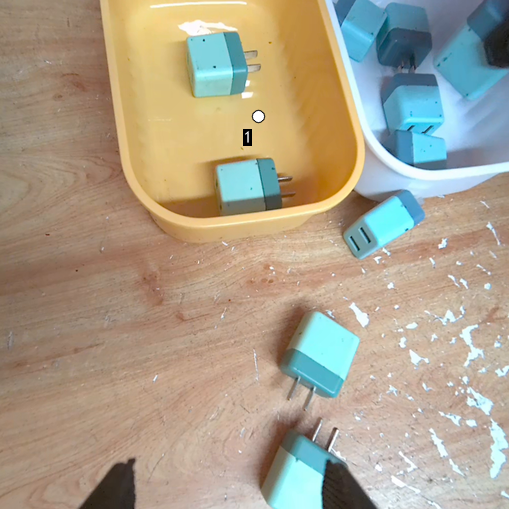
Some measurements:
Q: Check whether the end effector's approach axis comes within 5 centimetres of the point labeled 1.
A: no
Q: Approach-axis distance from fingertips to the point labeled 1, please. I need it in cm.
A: About 27.4 centimetres.
